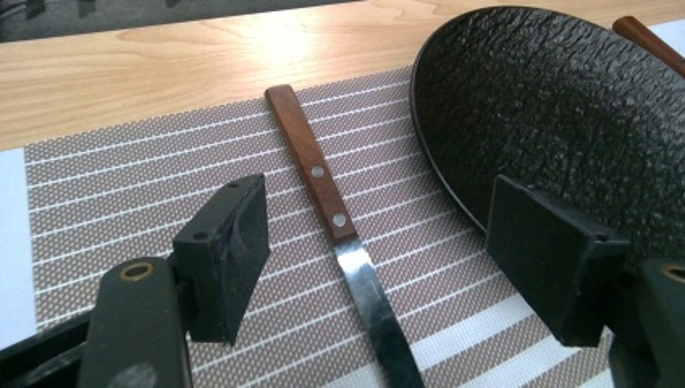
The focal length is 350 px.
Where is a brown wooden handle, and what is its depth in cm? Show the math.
Pixel: (281, 99)
Endpoints: (297, 169), (324, 157)
Size in pixels = √((324 - 297)² + (169 - 157)²) = 30 px
True size ≈ 1.5 cm
Depth = focal length × true size / size in pixels = 350 × 1.5 / 30 = 17.5 cm
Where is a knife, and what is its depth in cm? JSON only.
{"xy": [382, 325], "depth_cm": 14.9}
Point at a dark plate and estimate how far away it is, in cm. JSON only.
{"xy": [548, 104], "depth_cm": 22.4}
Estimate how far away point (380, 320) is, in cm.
15.0
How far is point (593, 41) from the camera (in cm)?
24.6
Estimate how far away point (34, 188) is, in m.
0.159
